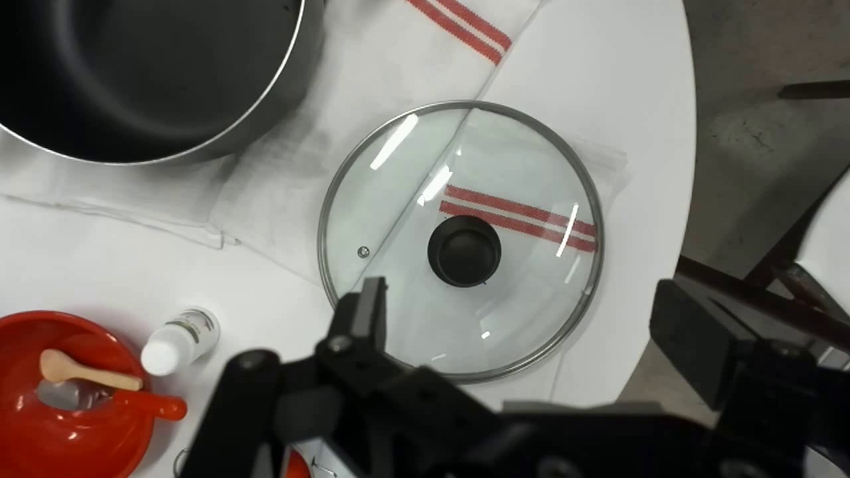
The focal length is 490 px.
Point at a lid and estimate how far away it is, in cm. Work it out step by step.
Pixel: (443, 194)
Opposite edges: (361, 143), (569, 332)
Span in the image = √((569 - 361)² + (332 - 143)²) = 281 px
Real span ≈ 24.7 cm
Depth = focal length · real span / span in the image = 490 · 24.7 / 281 = 43.1 cm
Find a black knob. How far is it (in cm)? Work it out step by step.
Pixel: (465, 244)
Opposite edges: (427, 251), (501, 251)
Span in the image = 501 - 427 = 74 px
Real span ≈ 5.6 cm
Depth = focal length · real span / span in the image = 490 · 5.6 / 74 = 37.1 cm
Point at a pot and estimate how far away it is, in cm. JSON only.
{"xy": [149, 81], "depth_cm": 40.3}
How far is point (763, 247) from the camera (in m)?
1.247
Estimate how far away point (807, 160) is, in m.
1.215
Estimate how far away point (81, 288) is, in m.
0.430
